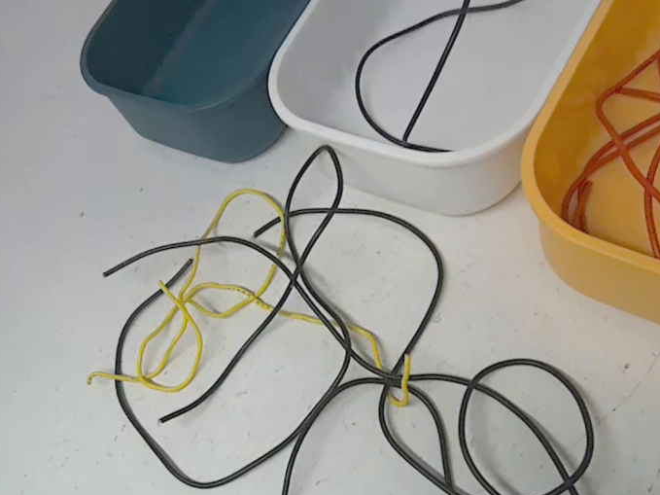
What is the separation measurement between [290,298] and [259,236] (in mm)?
52

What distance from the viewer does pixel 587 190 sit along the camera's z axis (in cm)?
39.4

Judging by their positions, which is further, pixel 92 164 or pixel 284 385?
pixel 92 164

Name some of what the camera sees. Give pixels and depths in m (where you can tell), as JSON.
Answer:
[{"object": "white tray", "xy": [409, 165]}, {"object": "yellow tray", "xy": [601, 270], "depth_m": 0.325}]

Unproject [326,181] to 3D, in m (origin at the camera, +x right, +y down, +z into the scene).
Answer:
(-0.004, -0.040, 0.457)

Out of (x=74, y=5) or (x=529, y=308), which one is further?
(x=74, y=5)

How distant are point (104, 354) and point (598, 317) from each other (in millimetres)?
305

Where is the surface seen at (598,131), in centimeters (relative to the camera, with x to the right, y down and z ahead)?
(14.9, -5.9, 40.7)

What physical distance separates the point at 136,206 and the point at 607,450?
35.0cm

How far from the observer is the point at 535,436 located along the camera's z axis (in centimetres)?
33.7

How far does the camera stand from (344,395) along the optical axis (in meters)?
0.376

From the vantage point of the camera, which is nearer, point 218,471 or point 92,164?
point 218,471

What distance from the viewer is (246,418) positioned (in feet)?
1.260

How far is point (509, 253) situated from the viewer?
0.400 meters

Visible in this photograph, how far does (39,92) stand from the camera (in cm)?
61.4

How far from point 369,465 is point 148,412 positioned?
14.8 centimetres

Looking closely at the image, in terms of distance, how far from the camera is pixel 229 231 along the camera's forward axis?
458 millimetres

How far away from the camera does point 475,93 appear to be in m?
0.472
